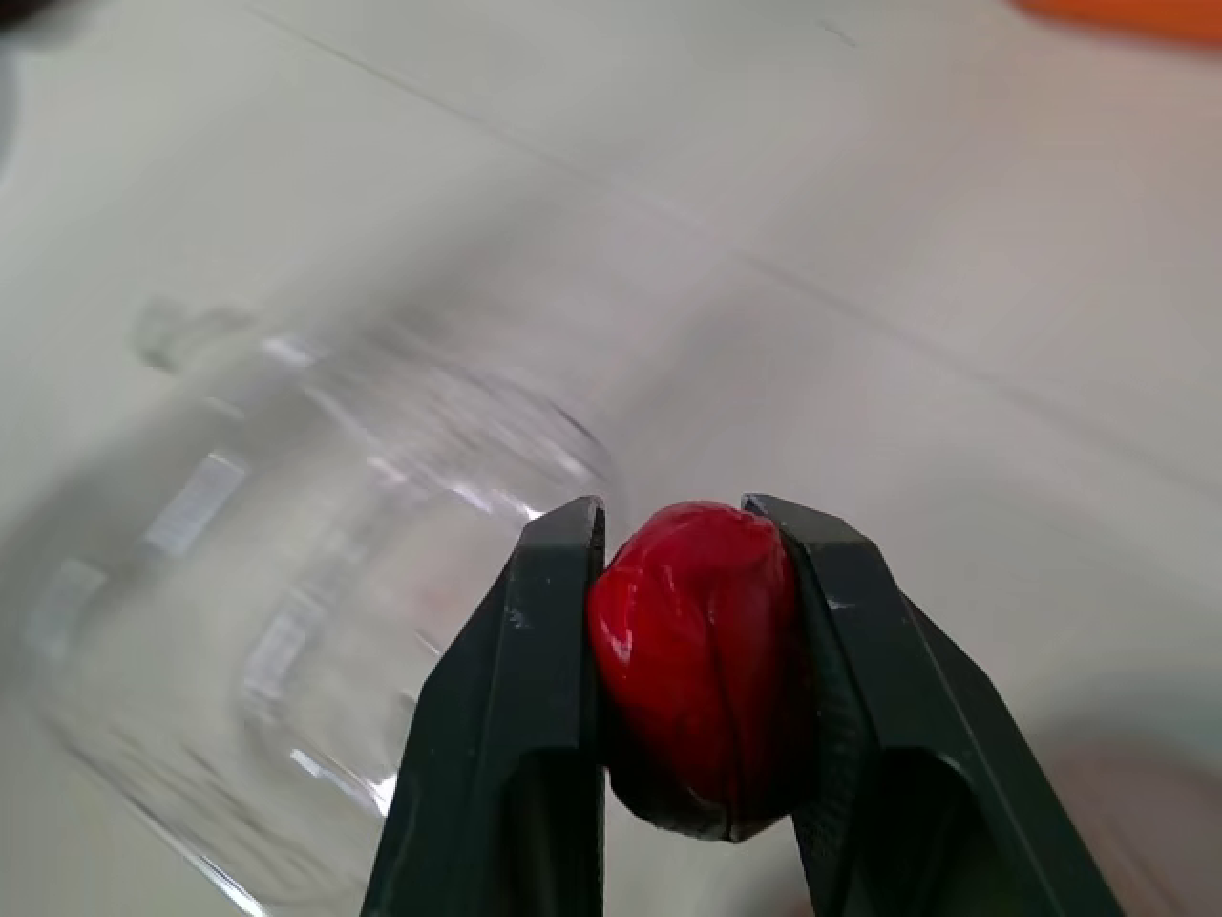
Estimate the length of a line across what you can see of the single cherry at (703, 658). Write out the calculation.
Actual size ≈ 3.1 cm
Edges: (687, 502), (723, 838)
Apparent size = √((723 − 687)² + (838 − 502)²) = 338 px
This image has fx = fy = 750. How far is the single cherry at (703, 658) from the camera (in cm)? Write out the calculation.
Distance = focal length × actual size ÷ apparent size = 750 × 3.1 ÷ 338 = 6.9 cm
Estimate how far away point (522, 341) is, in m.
0.345
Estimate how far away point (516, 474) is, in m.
0.307
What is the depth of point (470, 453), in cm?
31.8
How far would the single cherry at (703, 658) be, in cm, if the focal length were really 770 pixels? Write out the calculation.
Distance = focal length × actual size ÷ apparent size = 770 × 3.1 ÷ 338 = 7.1 cm
